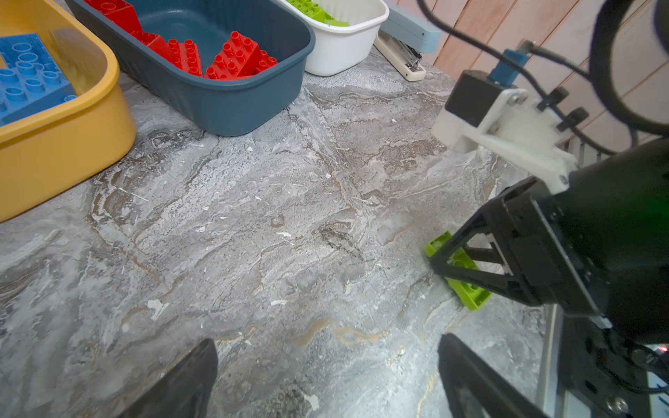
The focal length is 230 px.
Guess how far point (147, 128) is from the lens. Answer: ~0.23 metres
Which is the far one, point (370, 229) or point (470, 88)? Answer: Point (370, 229)
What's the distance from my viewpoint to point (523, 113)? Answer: ~0.15 metres
